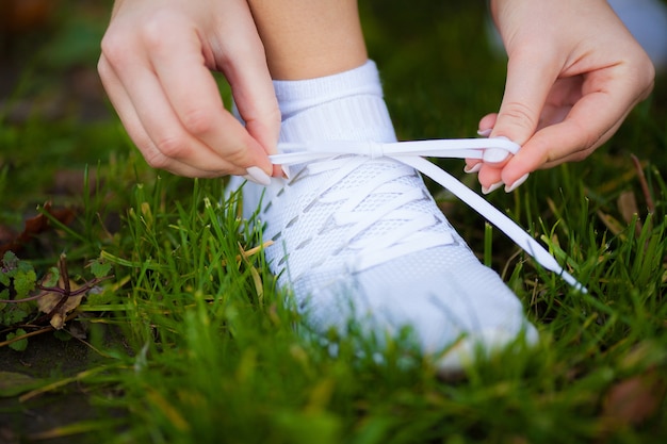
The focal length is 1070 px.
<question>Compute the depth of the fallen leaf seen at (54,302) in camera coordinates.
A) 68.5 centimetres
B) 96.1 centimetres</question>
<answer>A)</answer>
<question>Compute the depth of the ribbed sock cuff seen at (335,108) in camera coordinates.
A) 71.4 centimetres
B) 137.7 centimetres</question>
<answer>A)</answer>
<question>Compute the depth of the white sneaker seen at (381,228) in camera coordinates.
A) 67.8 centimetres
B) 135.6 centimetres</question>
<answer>A)</answer>
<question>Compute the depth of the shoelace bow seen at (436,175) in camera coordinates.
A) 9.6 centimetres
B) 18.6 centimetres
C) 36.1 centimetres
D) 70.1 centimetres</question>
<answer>D)</answer>
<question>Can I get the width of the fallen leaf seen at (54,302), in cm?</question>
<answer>2.1 centimetres</answer>
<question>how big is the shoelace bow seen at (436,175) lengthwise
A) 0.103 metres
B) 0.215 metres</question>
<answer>B)</answer>
